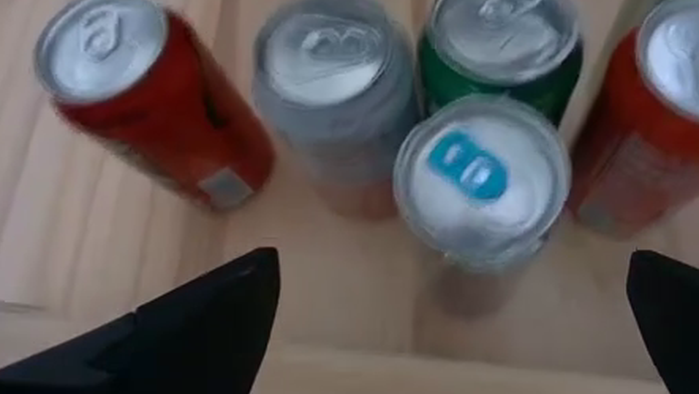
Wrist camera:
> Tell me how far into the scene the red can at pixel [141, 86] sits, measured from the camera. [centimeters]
21.0 centimeters
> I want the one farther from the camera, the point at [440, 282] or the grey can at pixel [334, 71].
the point at [440, 282]
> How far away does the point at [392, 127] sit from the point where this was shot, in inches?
8.0 inches
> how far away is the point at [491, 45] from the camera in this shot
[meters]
0.179 meters
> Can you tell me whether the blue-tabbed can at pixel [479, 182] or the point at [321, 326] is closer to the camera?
the blue-tabbed can at pixel [479, 182]
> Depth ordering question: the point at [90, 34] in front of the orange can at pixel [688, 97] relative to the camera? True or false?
false
